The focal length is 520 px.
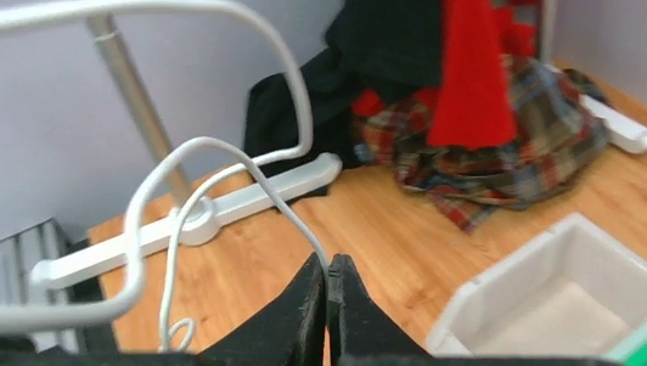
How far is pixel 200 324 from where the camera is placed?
547 mm

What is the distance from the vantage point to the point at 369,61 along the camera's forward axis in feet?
1.398

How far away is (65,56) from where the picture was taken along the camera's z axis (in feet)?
1.944

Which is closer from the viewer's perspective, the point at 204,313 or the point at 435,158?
the point at 204,313

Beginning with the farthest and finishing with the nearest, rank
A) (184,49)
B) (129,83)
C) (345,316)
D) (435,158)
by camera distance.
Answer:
(184,49) → (435,158) → (129,83) → (345,316)

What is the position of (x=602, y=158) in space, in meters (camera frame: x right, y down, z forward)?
(0.340, -0.030, 0.616)

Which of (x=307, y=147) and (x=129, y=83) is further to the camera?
(x=307, y=147)

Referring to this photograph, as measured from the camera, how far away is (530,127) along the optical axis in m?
0.566

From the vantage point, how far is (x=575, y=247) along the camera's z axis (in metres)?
0.475

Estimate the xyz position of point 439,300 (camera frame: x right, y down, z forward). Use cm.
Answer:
(11.7, 11.8, 51.6)

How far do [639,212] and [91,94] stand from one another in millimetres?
636

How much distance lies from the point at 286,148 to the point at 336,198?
0.282ft

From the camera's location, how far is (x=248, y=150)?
0.658m

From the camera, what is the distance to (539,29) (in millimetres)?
655

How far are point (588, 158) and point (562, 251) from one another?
0.531ft

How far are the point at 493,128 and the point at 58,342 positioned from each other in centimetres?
49.8

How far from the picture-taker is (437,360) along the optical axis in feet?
0.109

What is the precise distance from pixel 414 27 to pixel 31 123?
1.514 feet

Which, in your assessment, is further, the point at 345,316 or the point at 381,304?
the point at 381,304

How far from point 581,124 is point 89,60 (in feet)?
1.857

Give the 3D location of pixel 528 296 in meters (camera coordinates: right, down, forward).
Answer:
(0.201, 0.111, 0.497)

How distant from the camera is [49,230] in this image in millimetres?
693

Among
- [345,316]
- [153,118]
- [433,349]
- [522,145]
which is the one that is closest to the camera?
[345,316]
